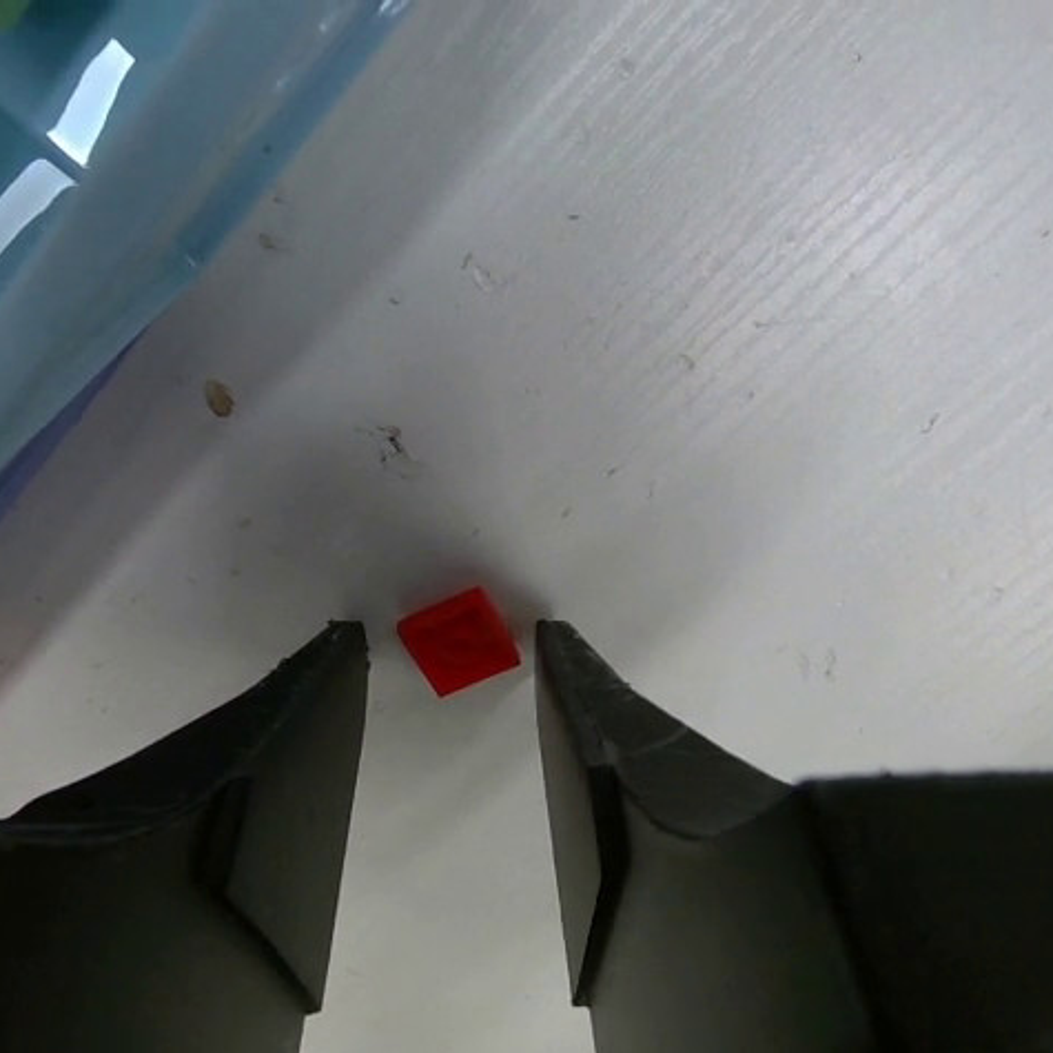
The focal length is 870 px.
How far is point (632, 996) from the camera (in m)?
0.066
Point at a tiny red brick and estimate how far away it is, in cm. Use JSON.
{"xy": [459, 639], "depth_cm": 14.6}
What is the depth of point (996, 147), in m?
0.115
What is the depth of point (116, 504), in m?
0.135
